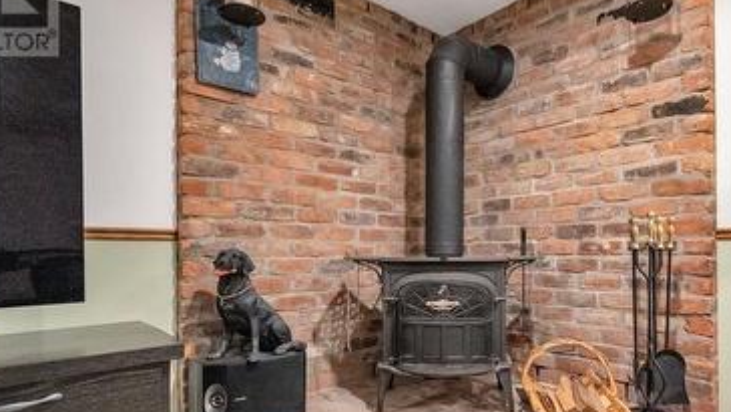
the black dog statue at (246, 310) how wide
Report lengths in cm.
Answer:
36.9 cm
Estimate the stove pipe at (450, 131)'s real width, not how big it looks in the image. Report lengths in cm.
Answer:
14.9 cm
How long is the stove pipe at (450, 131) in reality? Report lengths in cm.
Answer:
88.5 cm
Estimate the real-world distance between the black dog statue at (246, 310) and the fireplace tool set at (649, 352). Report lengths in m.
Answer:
1.395 m
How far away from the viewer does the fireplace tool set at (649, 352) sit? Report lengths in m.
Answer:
1.912 m
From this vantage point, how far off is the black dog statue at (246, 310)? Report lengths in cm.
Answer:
183.8 cm
